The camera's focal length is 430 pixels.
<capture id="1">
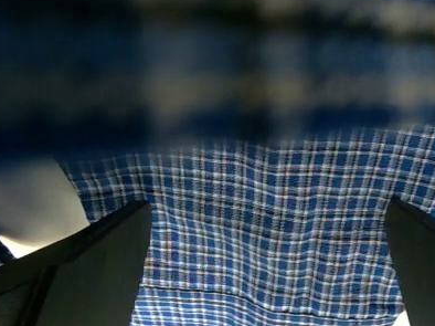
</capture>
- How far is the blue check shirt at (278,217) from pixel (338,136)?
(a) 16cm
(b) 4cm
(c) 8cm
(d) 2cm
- b
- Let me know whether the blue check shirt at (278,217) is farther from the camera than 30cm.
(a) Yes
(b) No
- b
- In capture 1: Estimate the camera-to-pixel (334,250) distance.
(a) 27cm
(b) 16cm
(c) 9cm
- b
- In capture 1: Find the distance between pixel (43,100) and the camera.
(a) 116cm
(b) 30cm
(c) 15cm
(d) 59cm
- c
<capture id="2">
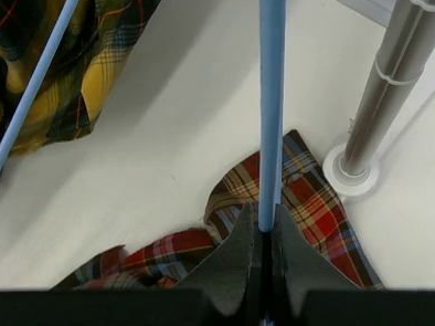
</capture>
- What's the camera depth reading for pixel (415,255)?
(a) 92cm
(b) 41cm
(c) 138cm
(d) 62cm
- b
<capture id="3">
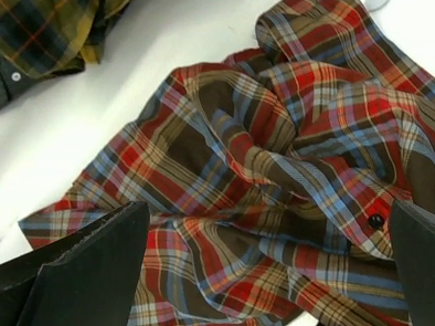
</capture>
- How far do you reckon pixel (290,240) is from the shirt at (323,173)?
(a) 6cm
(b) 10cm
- a
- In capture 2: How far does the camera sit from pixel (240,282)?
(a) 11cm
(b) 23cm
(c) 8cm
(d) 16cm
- c
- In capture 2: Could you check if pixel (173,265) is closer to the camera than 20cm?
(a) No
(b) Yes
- a
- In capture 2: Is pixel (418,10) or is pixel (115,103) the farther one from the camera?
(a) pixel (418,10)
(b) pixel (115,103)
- b
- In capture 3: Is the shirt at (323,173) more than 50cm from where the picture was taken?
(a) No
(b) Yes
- a
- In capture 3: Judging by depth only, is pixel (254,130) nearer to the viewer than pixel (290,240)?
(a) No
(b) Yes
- a
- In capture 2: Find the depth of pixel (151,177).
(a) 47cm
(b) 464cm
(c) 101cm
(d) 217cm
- a
